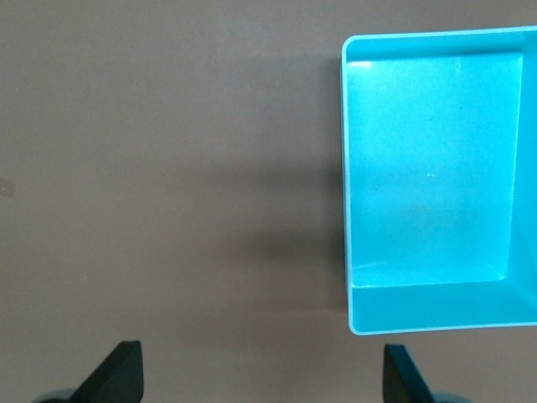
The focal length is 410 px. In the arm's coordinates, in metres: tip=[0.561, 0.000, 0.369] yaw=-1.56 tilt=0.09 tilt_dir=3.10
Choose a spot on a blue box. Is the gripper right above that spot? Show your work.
Blue box: pixel (462, 119)
Spot straight below the gripper: (283, 191)
Error right in the image ≈ 0.224 m
Error up in the image ≈ 0.088 m
Image right, in the arm's axes = (cos(yaw), sin(yaw)) = (cos(-1.56), sin(-1.56)) = (0.011, -1.000)
Image up, in the arm's axes = (-sin(yaw), cos(yaw)) = (1.000, 0.011)
Move = error right · image right + error up · image up = 0.224 · (0.011, -1.000) + 0.088 · (1.000, 0.011) = (0.090, -0.223) m
Goal = tip + move = (0.561, 0.000) + (0.090, -0.223) = (0.651, -0.223) m
Length of the move = √(0.090² + (-0.223)²) = 0.240 m
Lined up (within 0.02 m)? 0.240 ≥ 0.02, so no
